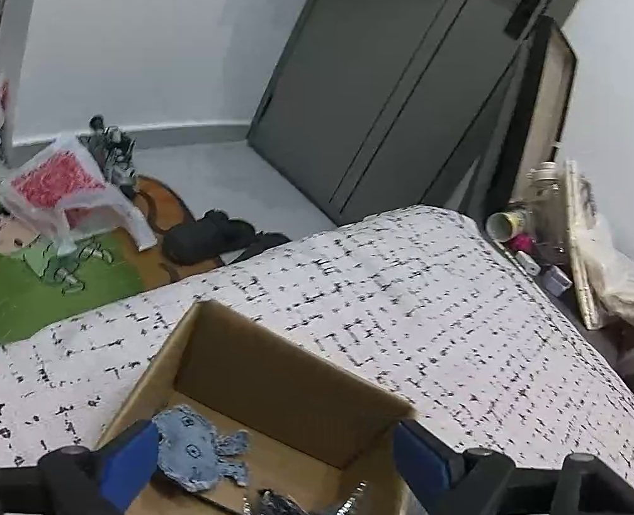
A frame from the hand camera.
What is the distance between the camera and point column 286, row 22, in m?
1.43 metres

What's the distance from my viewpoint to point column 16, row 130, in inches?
39 inches

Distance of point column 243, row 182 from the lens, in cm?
148 centimetres

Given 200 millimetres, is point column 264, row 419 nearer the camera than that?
No

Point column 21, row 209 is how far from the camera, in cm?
88 centimetres

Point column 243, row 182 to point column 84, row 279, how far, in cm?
71 centimetres

